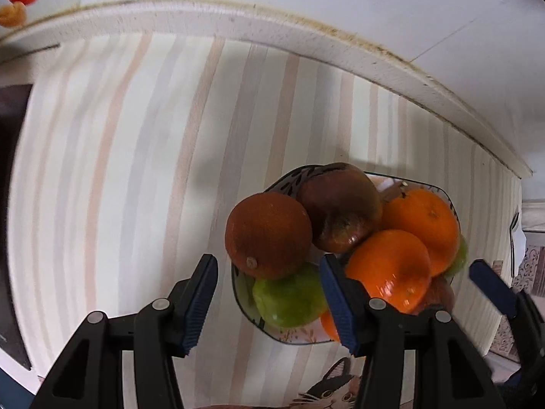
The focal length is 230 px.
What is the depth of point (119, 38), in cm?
17.6
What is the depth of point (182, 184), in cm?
19.1
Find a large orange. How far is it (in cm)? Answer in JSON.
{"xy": [419, 212], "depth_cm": 16.0}
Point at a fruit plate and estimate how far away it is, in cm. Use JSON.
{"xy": [389, 187], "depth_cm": 20.1}
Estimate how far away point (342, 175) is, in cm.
15.2
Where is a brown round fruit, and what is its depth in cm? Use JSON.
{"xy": [268, 231], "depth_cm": 12.4}
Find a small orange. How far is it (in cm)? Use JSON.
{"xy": [325, 323], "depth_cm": 16.6}
